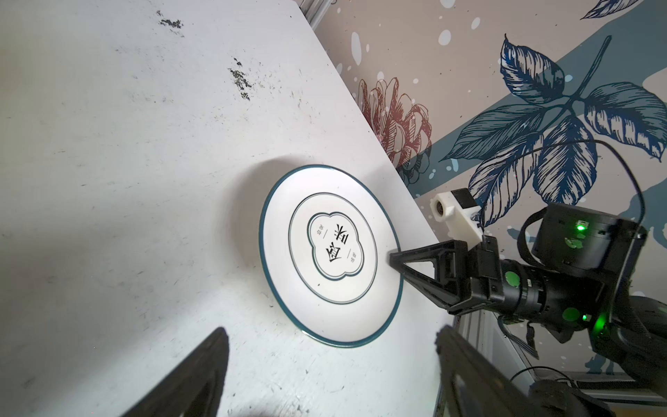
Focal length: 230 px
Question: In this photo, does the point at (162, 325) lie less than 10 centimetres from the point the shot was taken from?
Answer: no

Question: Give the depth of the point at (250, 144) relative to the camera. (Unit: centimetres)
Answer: I'd estimate 28.7 centimetres.

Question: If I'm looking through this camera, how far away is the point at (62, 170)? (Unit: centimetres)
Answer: Depth: 16.6 centimetres.

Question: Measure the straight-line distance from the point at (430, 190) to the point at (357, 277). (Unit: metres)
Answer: The distance is about 0.377 metres.

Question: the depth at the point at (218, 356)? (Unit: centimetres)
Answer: I'd estimate 8.7 centimetres.

